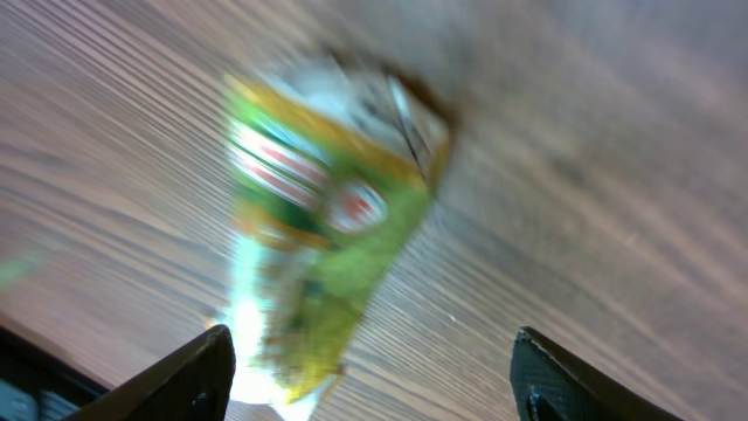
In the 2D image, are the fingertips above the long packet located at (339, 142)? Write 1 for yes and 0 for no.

0

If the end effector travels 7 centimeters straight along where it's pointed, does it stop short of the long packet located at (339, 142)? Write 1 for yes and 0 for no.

0

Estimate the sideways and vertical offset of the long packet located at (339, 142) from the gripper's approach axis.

0.9 centimeters to the left, 4.4 centimeters up

